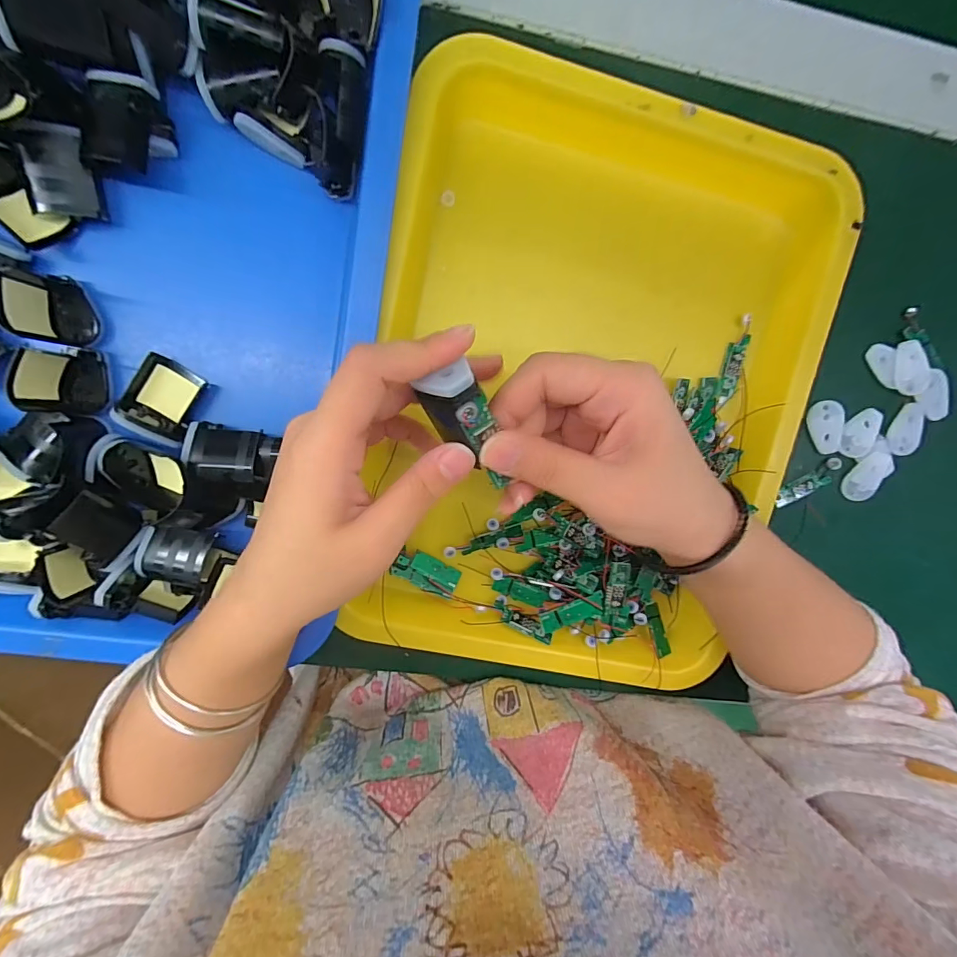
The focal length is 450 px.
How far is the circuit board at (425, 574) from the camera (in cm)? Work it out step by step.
Opposite edges: (397, 557), (456, 588)
True span ≈ 4.3 cm
Apparent span = sqrt((456 - 397)^2 + (588 - 557)^2) = 67 px
Distance from the camera = focal length * true span / apparent span = 450 * 4.3 / 67 = 28.9 cm
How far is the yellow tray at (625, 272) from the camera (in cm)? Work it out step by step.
Opposite edges: (642, 86), (546, 673)
True span ≈ 34.6 cm
Apparent span = sqrt((642 - 546)^2 + (673 - 86)^2) = 595 px
Distance from the camera = focal length * true span / apparent span = 450 * 34.6 / 595 = 26.2 cm
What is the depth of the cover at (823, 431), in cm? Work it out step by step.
Opposite edges: (825, 400), (825, 455)
True span ≈ 3.8 cm
Apparent span = 455 - 400 = 55 px
Distance from the camera = focal length * true span / apparent span = 450 * 3.8 / 55 = 31.1 cm
